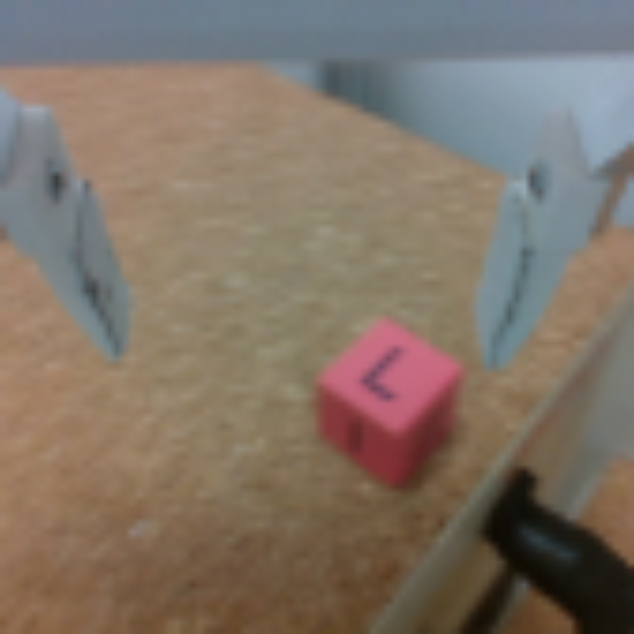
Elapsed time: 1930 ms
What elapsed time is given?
The elapsed time given is 1930 ms.
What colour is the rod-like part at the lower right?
Black
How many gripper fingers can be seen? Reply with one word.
Two
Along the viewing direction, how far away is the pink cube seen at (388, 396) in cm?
24.1 cm from the camera.
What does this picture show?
A small lettered cube sits on a brown speckled surface between the two open fingers of a gripper, with a pale panel and a black rod-like part at the lower right.
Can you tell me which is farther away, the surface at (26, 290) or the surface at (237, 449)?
The surface at (26, 290).
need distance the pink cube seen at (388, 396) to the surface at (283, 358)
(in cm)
Roughly 6.8 cm.
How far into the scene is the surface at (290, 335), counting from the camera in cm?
Roughly 30.5 cm.
